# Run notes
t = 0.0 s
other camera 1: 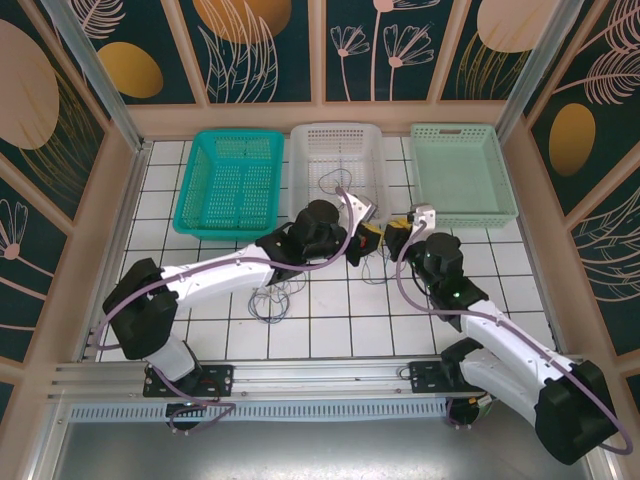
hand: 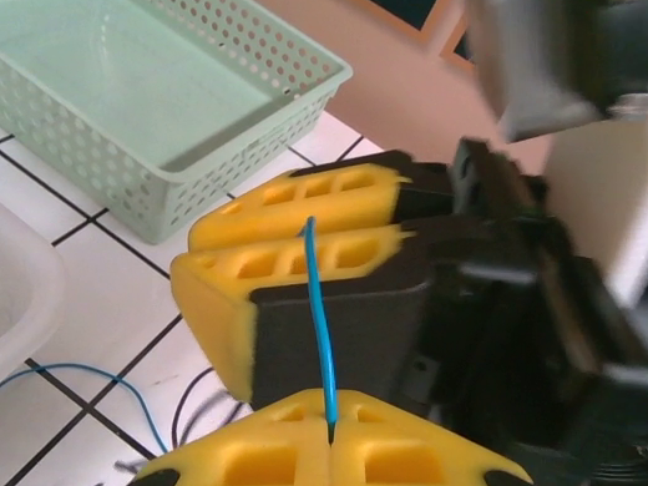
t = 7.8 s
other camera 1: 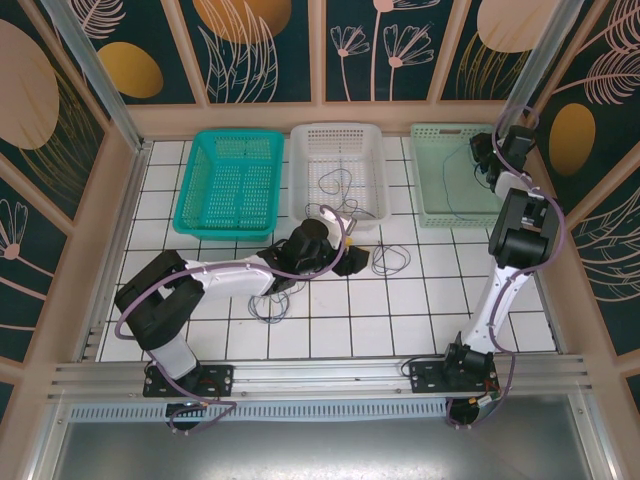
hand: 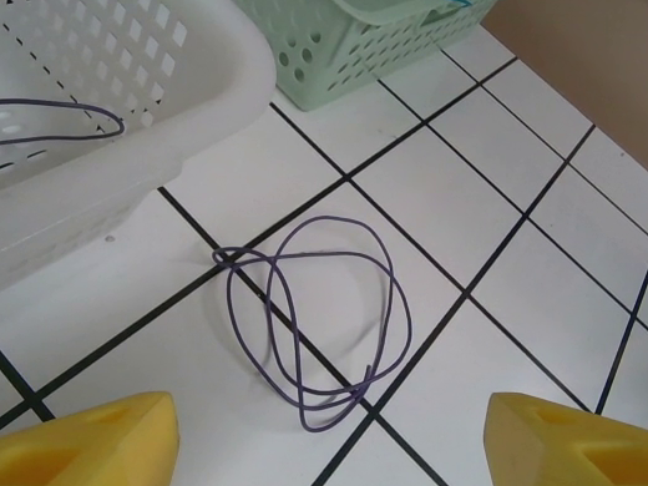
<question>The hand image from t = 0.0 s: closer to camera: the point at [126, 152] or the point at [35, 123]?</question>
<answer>The point at [126, 152].</answer>
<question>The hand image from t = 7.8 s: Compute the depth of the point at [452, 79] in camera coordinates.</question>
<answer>41.5 centimetres.</answer>
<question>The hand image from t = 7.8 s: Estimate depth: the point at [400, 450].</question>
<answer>22.6 centimetres.</answer>
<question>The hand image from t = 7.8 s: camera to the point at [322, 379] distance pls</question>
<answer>23.0 centimetres.</answer>
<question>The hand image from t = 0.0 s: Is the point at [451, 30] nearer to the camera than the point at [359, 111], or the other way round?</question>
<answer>The point at [451, 30].</answer>
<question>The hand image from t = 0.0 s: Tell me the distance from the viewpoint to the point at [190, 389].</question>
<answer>30.9 centimetres.</answer>
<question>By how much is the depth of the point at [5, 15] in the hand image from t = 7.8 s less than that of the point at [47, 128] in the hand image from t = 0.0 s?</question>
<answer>9.3 centimetres.</answer>
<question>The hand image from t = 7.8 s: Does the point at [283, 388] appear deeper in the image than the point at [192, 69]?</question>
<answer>Yes.</answer>
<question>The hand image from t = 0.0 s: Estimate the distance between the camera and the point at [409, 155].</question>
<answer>15.1 centimetres.</answer>
